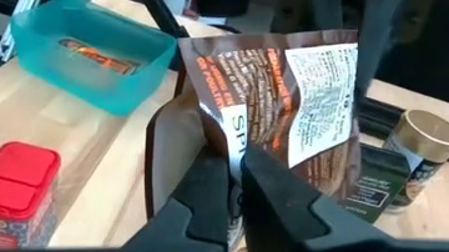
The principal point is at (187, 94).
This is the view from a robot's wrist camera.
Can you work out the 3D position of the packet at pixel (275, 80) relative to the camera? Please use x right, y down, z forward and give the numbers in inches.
1.0, -0.2, 4.7
